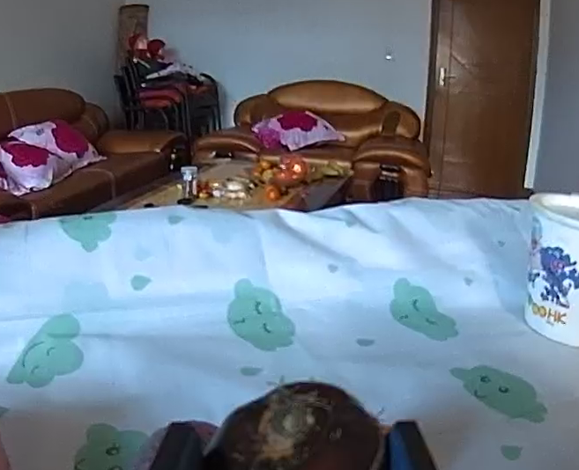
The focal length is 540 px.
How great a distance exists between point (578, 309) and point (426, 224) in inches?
5.87

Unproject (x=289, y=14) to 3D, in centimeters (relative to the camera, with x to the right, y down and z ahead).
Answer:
(-0.1, -179.9, 412.2)

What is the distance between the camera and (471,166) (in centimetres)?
420.4

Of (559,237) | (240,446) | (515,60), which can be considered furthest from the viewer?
(515,60)

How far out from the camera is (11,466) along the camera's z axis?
217 mm

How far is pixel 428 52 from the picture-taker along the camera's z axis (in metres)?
4.02

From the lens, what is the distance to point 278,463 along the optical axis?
10.4cm

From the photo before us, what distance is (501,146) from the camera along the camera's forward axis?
13.525 feet

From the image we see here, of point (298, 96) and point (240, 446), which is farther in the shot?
point (298, 96)

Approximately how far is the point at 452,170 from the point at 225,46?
2.12 meters

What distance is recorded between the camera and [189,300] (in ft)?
1.22

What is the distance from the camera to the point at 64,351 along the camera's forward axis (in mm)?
314

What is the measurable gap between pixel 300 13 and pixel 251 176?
249.3 cm

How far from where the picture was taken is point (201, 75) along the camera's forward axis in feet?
14.25

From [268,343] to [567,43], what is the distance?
3.92 metres

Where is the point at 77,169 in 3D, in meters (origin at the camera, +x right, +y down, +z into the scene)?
(-1.152, -0.379, 2.772)

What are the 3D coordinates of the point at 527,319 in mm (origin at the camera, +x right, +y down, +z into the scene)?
(184, 62, 384)

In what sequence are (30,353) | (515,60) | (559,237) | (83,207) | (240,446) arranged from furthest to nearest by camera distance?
(515,60), (83,207), (559,237), (30,353), (240,446)

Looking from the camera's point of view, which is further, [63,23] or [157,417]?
[63,23]

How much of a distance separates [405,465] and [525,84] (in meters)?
4.48

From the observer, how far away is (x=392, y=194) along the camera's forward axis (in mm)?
3268

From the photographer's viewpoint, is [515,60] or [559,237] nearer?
[559,237]

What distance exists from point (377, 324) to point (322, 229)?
92 millimetres
